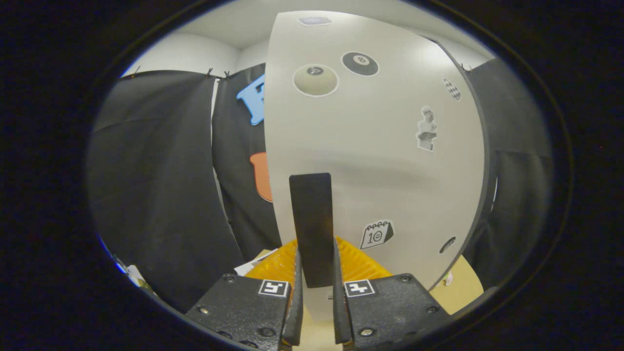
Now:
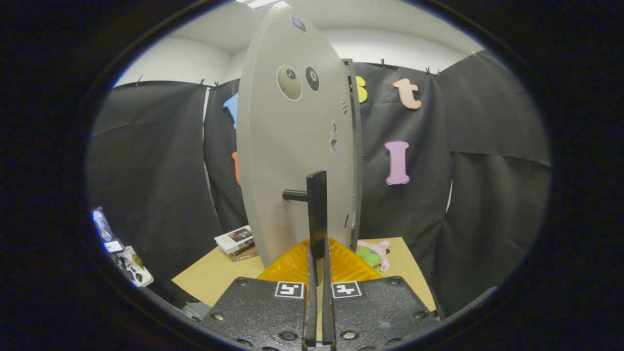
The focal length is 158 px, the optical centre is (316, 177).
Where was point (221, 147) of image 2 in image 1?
[234, 150]
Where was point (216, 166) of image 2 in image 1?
[229, 171]
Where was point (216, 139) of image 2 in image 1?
[227, 142]
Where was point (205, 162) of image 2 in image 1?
[217, 166]
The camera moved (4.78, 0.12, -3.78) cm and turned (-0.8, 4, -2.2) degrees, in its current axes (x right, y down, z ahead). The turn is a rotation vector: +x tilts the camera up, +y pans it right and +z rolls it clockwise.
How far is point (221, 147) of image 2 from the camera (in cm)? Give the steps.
In image 1: (234, 150)
Lens distortion: too large to triangulate
Depth by eye ~ 74.1 cm
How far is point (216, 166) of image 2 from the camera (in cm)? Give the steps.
In image 1: (229, 171)
Lens distortion: too large to triangulate
Depth by eye ~ 76.0 cm
